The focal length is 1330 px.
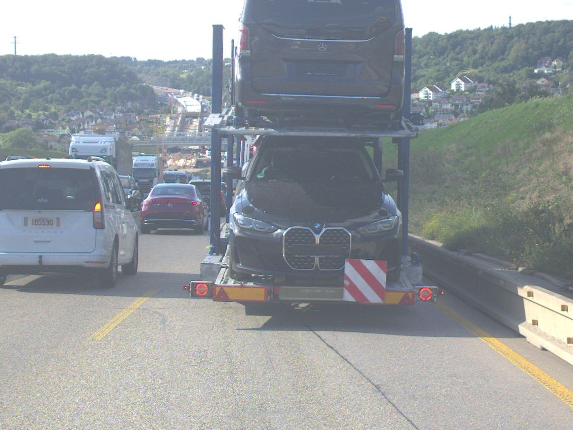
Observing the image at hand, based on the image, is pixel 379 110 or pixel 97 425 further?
pixel 379 110

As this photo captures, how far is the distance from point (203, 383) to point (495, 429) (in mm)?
2571

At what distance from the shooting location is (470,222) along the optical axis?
33209 mm

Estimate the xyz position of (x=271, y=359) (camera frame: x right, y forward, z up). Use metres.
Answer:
(-0.13, 11.39, -1.23)

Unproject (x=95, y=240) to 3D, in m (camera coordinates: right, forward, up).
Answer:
(-2.54, 17.75, -0.34)

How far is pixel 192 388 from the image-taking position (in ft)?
31.7

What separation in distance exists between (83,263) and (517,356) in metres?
7.63

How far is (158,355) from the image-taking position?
1158cm

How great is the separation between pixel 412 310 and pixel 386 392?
3.69 meters

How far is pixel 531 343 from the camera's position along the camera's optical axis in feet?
42.4

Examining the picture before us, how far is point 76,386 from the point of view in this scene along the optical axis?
9.83 metres

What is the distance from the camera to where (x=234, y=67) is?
55.9 ft

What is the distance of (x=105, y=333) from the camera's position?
13232mm

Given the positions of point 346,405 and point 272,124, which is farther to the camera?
point 272,124

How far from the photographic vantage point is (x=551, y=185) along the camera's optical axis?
140 ft

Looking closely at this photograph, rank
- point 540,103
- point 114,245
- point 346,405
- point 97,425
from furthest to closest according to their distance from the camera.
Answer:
point 540,103
point 114,245
point 346,405
point 97,425

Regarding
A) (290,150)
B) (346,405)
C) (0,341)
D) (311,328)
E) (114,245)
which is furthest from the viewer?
(114,245)

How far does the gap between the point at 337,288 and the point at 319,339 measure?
6.53 feet

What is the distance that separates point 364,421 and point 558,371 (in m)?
2.92

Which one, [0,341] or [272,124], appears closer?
[0,341]

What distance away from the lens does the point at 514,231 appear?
2953cm

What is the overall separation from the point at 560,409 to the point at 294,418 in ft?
5.98

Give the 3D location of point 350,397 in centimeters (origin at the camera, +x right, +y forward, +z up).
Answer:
(45, 930, -126)
